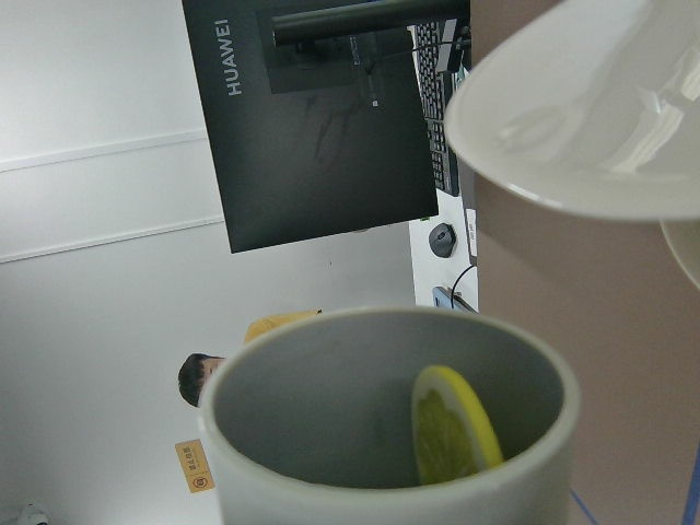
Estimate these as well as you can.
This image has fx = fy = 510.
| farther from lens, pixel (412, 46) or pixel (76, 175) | pixel (76, 175) |
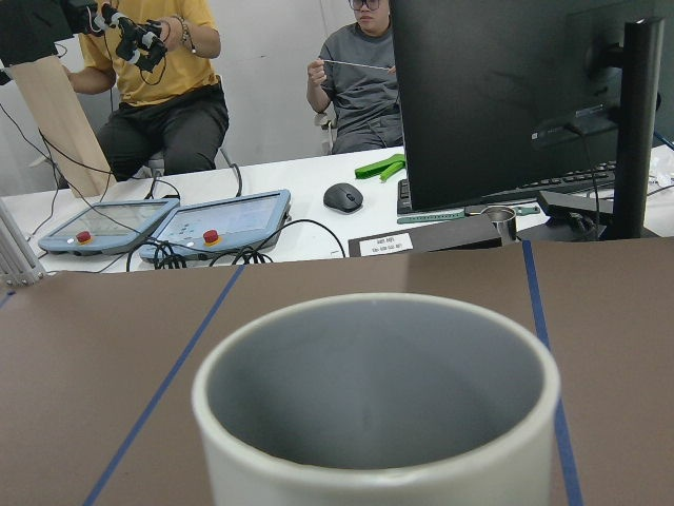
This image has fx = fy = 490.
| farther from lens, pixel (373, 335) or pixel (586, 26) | pixel (586, 26) |
